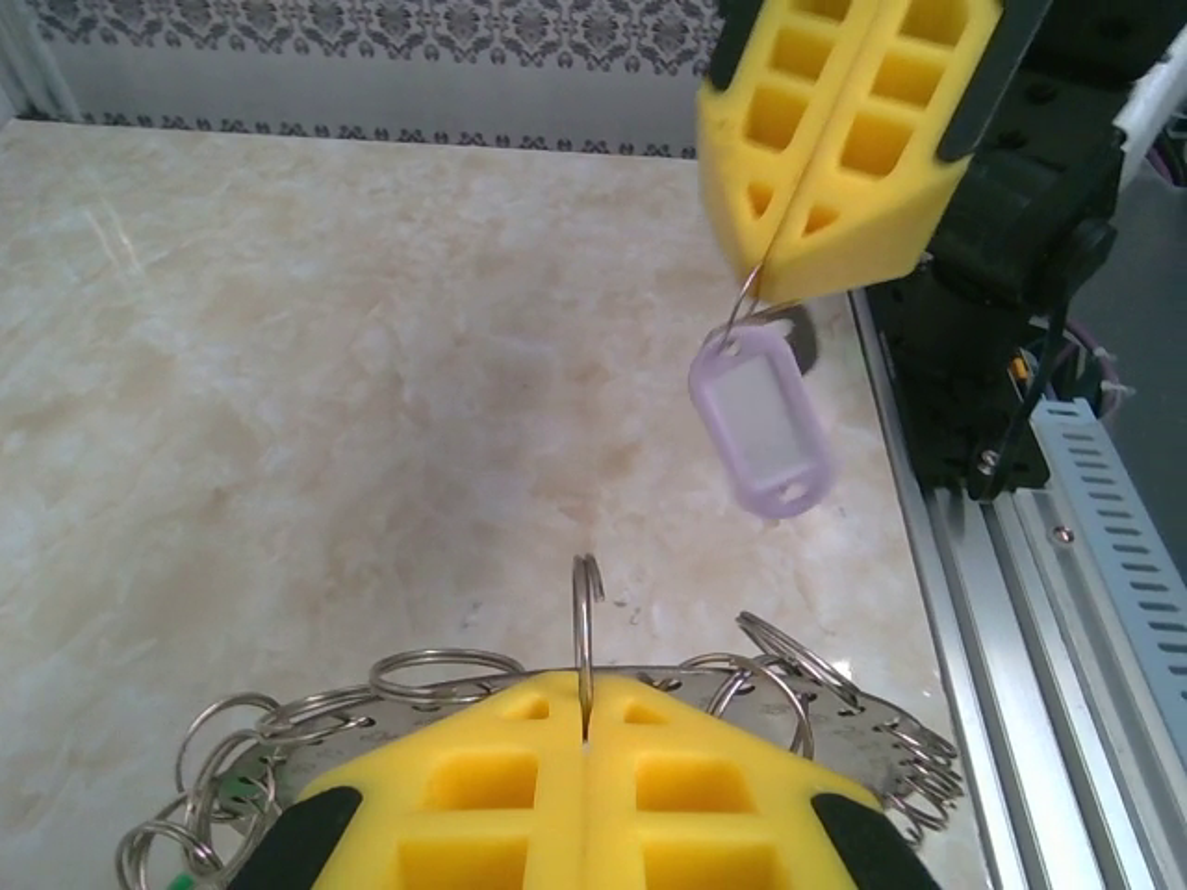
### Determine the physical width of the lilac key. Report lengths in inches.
Something like 0.8 inches.

